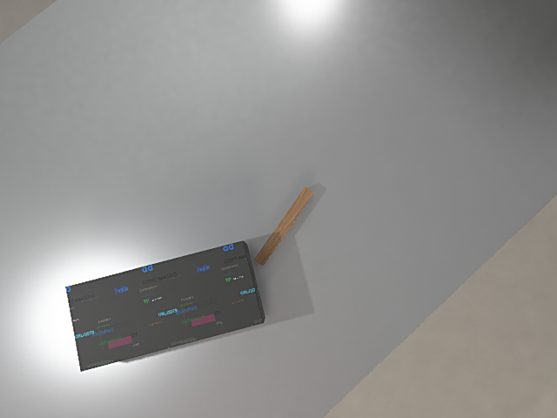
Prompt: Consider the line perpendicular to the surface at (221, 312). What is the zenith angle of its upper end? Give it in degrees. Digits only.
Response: 0

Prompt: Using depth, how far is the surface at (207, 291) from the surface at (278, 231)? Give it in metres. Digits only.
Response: 0.12

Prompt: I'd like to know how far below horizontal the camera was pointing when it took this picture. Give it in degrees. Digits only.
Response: 81

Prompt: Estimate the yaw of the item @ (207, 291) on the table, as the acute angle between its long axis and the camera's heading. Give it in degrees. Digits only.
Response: 77

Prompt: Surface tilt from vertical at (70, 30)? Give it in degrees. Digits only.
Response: 90

